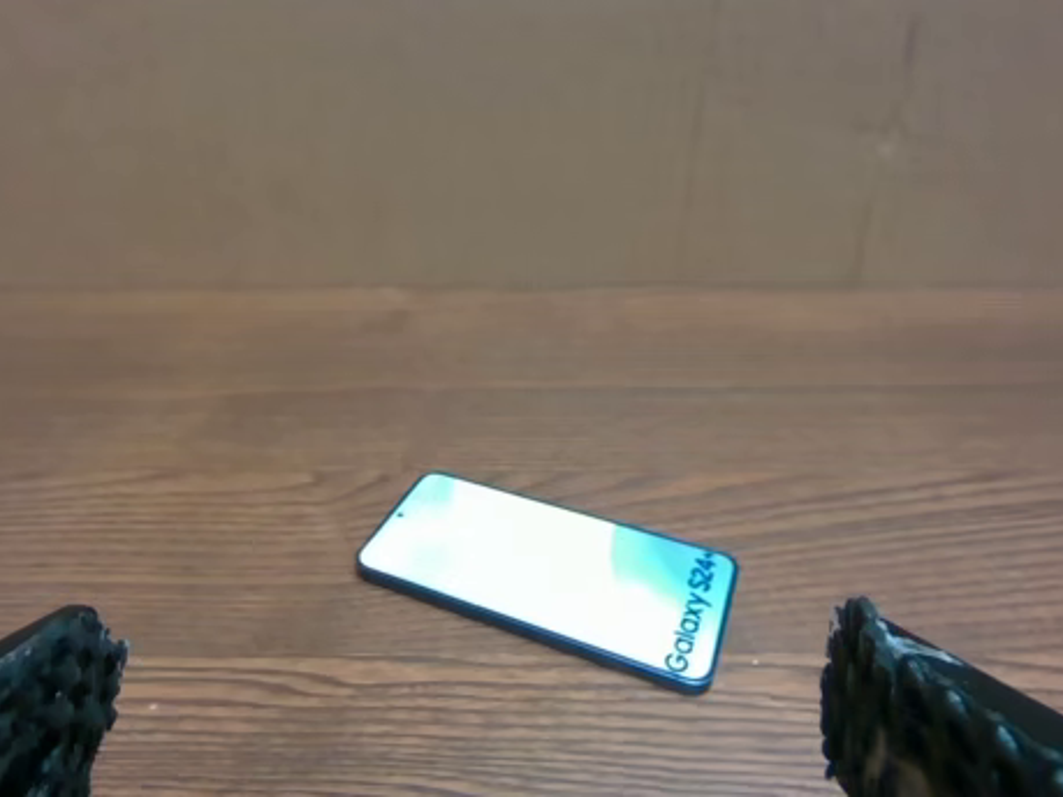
- What's the overall length of the phone at 619,591?
- 15.6 centimetres
